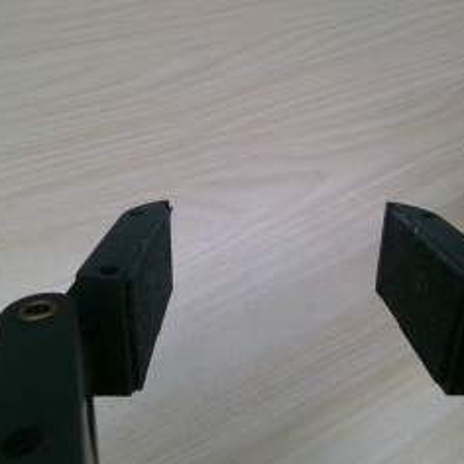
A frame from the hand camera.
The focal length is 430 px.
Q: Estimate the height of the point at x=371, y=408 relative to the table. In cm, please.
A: 0.0
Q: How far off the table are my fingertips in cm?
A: 8.5
